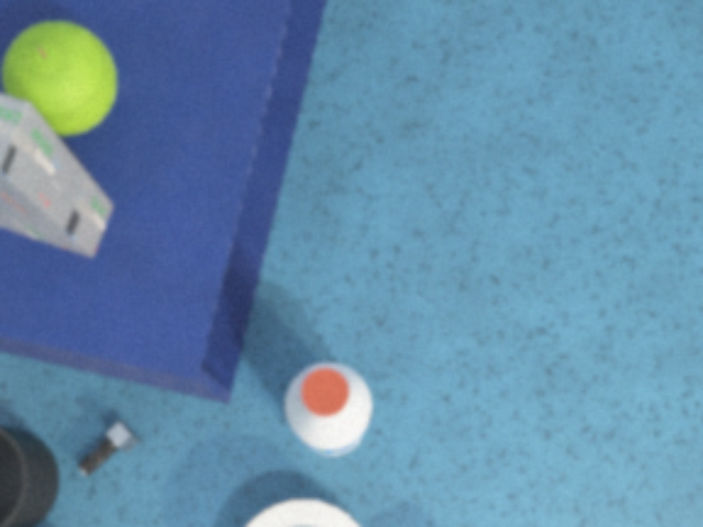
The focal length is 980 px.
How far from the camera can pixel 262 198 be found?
2.792 ft

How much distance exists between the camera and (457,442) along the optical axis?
31.98 inches

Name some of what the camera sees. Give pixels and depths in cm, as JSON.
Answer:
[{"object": "bolt", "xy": [111, 445], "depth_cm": 79.2}]

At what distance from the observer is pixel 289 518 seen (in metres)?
0.75

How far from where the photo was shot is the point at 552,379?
82.5cm

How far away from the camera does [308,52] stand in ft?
2.90
